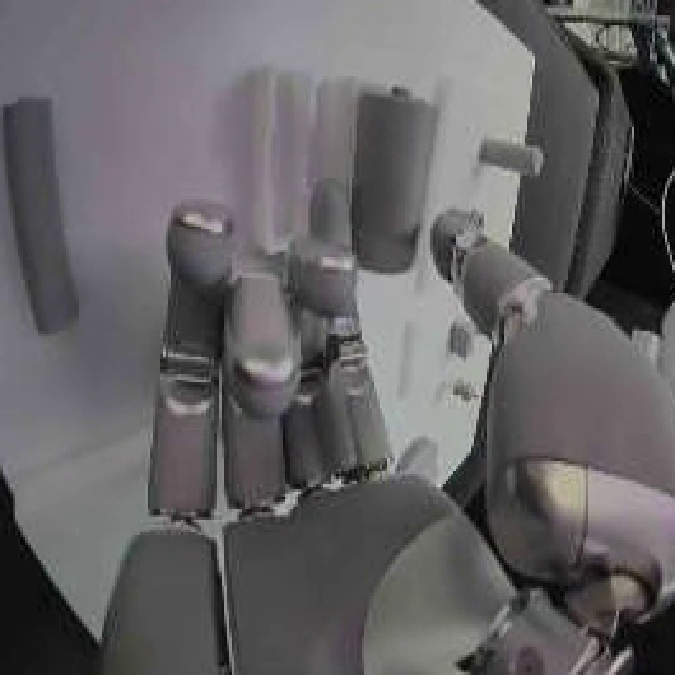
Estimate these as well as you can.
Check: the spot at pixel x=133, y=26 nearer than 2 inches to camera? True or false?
False

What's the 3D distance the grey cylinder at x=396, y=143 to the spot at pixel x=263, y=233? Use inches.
2 inches

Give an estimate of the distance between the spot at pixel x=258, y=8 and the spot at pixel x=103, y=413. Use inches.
5 inches

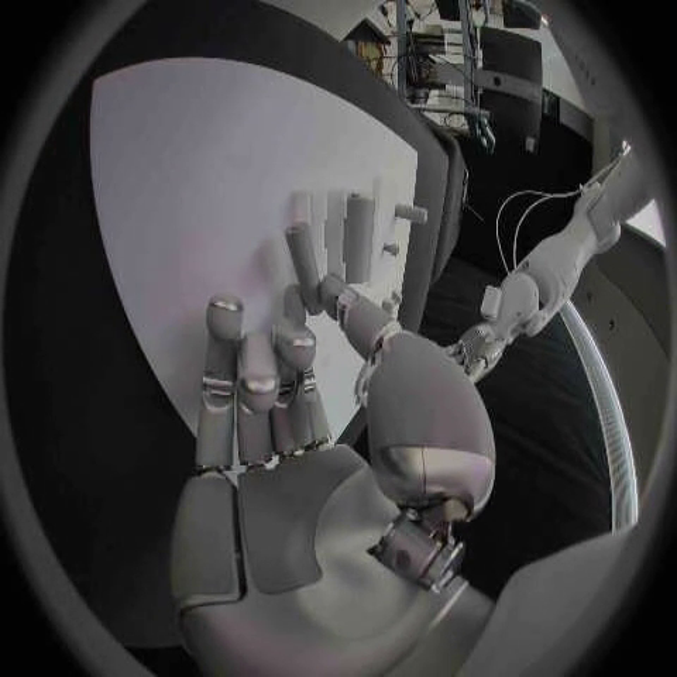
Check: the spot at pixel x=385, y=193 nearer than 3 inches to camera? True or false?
False

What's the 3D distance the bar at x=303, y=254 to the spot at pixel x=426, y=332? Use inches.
53 inches

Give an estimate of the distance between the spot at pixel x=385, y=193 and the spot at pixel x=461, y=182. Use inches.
53 inches

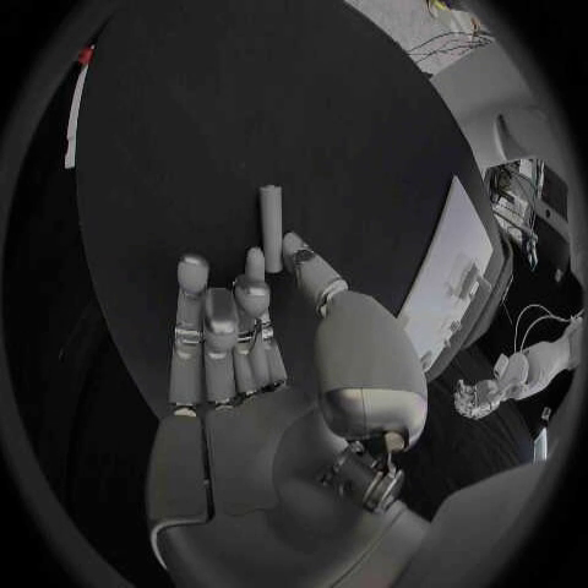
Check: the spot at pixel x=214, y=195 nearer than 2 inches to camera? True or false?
False

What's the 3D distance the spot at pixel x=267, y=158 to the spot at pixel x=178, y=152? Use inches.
2 inches

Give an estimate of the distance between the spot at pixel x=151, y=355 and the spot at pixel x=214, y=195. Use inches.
6 inches

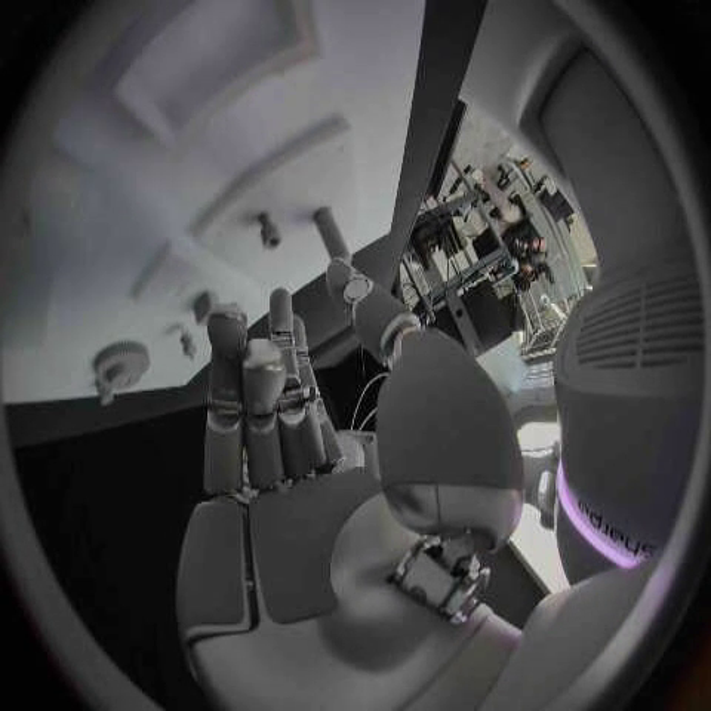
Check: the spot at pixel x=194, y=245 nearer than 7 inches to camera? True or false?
True

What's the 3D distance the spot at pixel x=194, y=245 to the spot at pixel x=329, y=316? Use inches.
14 inches

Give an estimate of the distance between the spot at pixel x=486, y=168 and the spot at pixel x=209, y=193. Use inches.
98 inches

